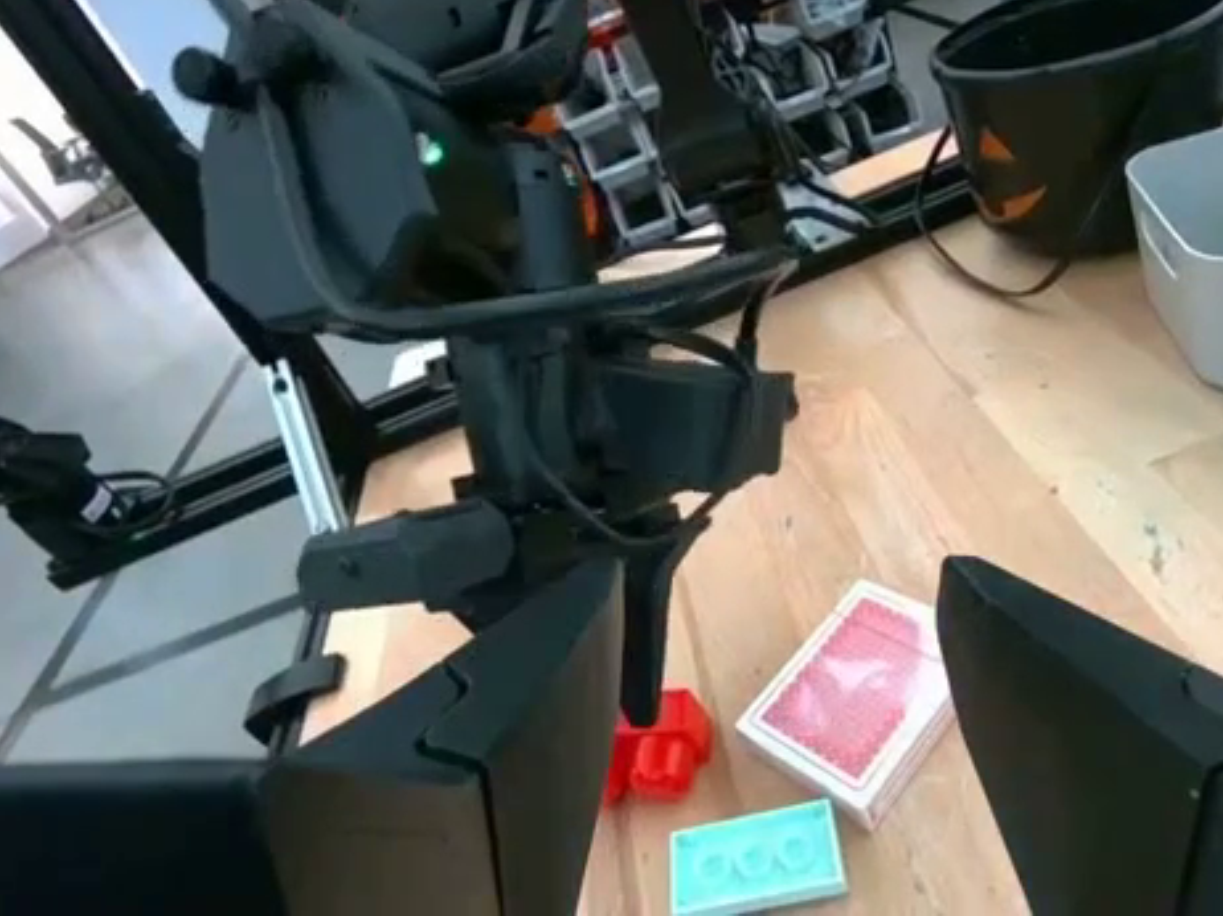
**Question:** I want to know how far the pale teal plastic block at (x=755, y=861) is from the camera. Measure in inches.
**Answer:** 12.3

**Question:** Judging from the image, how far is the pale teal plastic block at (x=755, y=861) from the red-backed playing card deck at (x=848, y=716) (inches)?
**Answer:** 2.6

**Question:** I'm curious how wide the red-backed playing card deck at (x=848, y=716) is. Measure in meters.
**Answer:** 0.067

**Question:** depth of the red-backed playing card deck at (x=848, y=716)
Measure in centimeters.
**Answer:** 33.8

